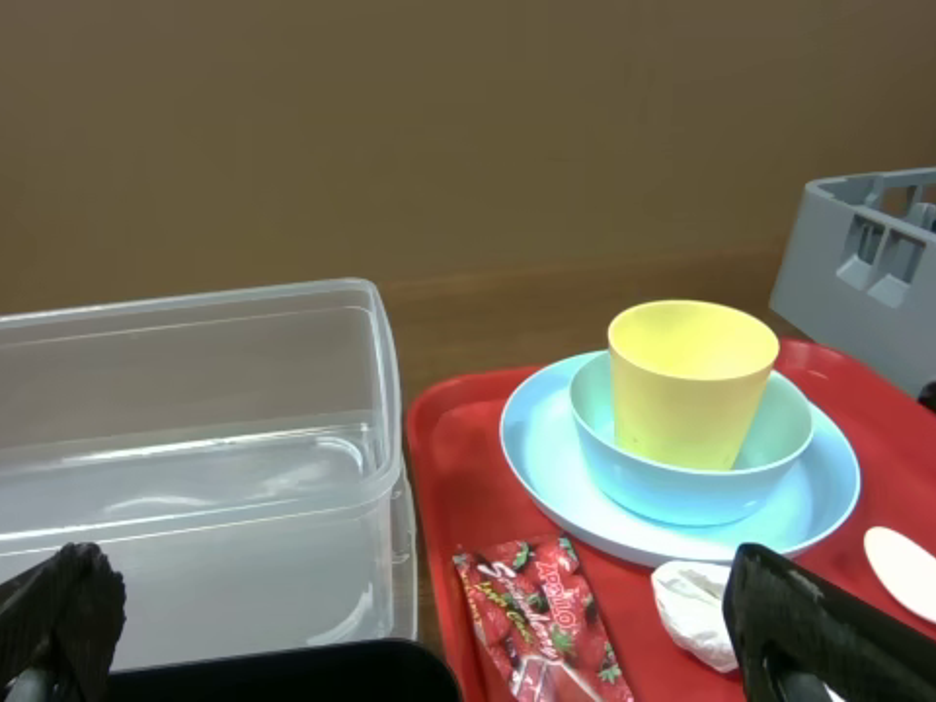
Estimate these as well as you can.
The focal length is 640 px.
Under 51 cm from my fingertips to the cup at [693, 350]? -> yes
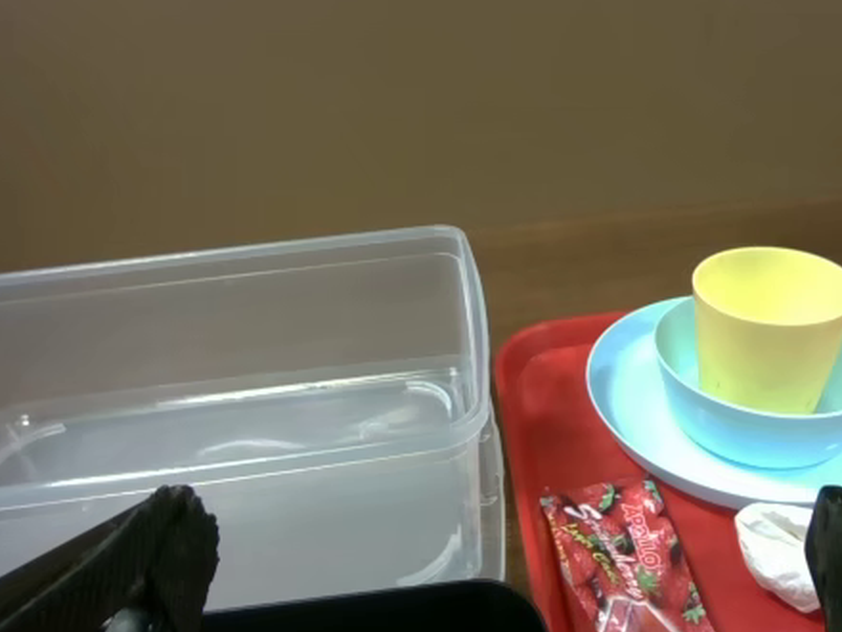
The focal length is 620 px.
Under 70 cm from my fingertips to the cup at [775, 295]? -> yes
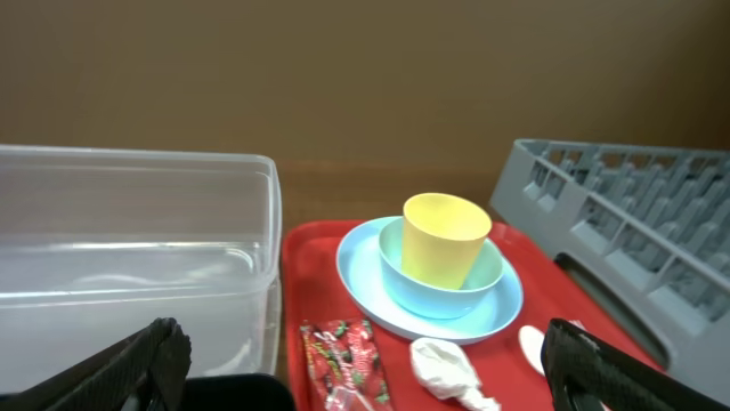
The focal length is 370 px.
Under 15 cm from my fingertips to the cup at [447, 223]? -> no
